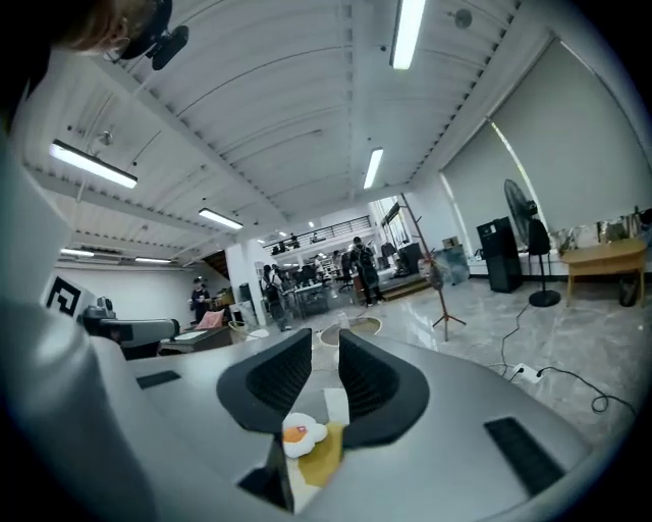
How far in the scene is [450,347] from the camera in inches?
43.80

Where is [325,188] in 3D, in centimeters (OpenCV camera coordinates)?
(-2.9, -157.9, 340.7)

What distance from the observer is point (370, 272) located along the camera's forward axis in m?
3.27

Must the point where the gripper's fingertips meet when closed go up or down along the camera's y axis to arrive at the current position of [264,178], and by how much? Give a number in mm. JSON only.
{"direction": "up", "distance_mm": 1431}

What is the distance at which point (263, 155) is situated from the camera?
1.94 metres

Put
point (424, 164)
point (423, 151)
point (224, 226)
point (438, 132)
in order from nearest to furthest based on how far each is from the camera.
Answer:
point (438, 132)
point (423, 151)
point (424, 164)
point (224, 226)

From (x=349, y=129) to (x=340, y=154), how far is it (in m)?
0.53

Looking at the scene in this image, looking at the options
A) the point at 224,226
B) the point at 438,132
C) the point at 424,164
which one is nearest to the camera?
the point at 438,132

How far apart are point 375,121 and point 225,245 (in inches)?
186.03

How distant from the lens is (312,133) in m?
1.80

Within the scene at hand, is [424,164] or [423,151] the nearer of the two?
[423,151]

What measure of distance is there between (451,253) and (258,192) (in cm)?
418.5

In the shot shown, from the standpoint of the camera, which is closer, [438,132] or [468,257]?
[438,132]

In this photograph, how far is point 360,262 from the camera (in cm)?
336.6

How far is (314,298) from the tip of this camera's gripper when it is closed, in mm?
4151

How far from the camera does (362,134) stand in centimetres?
190.3

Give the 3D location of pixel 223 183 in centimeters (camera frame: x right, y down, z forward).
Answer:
(-173.3, -122.7, 216.5)

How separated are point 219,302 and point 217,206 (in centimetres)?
299.5

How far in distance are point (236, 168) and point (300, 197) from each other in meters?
1.68

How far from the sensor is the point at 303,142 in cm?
192.6

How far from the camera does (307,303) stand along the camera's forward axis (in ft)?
13.47

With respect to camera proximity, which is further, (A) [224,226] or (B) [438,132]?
(A) [224,226]

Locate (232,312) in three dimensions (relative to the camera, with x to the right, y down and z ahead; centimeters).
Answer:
(-267.0, 160.8, 384.0)

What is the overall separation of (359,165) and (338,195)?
119.6 cm

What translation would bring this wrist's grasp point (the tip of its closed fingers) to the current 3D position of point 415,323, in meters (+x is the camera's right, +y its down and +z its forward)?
(1.242, 0.894, 1.771)

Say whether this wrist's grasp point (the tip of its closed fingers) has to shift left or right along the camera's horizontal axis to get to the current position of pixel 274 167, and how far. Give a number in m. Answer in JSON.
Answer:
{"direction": "left", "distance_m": 0.860}

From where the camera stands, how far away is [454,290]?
98.19 inches
